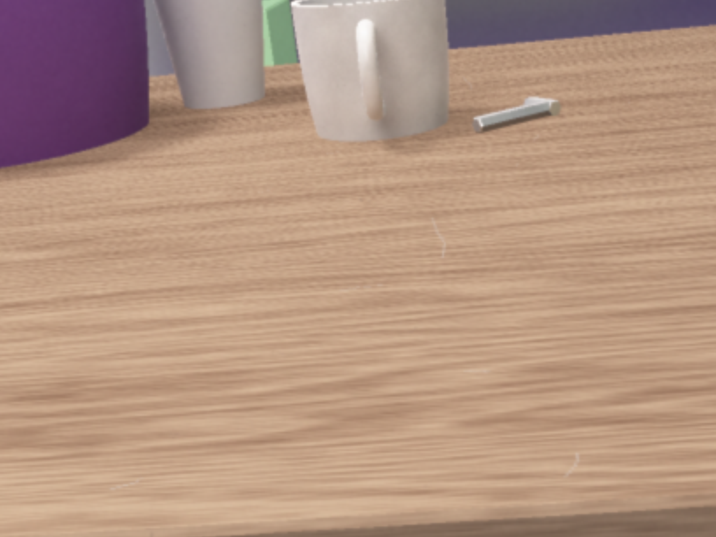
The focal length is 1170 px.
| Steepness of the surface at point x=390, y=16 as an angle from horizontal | 90° |
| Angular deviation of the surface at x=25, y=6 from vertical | 4° |
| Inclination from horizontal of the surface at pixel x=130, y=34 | 84° |
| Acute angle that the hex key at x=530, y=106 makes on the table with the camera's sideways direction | 32° |
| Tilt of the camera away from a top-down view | 72° |
